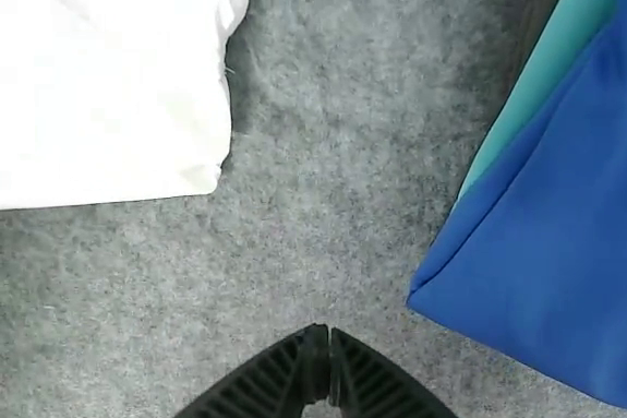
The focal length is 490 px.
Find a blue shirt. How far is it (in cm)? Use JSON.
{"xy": [589, 238], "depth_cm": 16.3}
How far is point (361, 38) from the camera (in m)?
0.197
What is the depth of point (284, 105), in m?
0.207
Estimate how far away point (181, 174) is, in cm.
21.7
